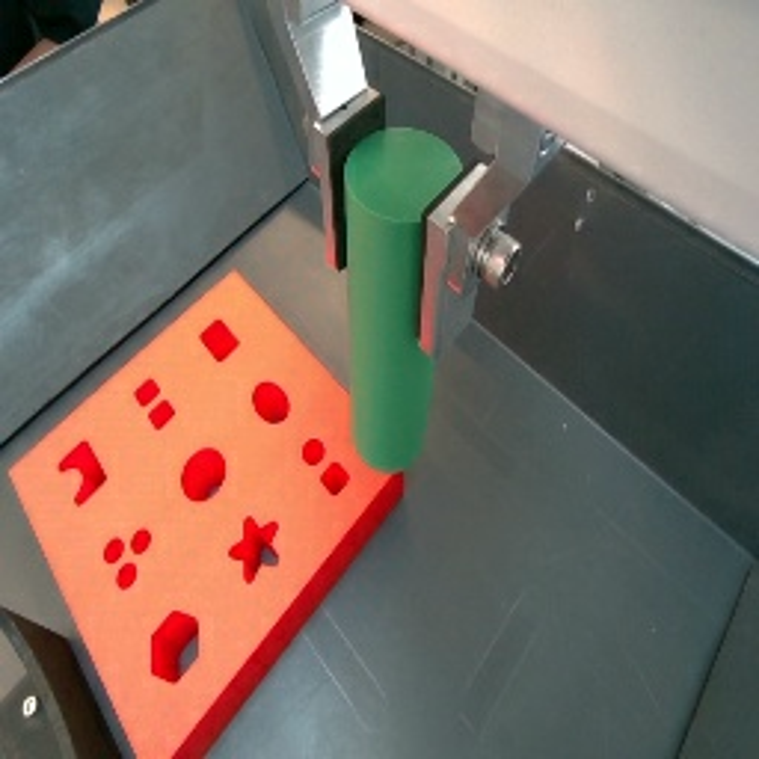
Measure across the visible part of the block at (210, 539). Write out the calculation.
Physical span ≈ 23.2 cm
Edge pixels: (88, 402), (295, 634)
Span in pixels = √((295 − 88)² + (634 − 402)²) = 311 px
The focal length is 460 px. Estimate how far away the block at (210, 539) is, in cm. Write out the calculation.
Depth = focal length × physical span ÷ span in pixels = 460 × 23.2 ÷ 311 = 34.3 cm
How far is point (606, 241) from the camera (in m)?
0.355
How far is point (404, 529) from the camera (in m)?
0.387
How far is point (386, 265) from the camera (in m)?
0.125
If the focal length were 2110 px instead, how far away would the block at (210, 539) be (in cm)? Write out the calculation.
Depth = focal length × physical span ÷ span in pixels = 2110 × 23.2 ÷ 311 = 157.4 cm
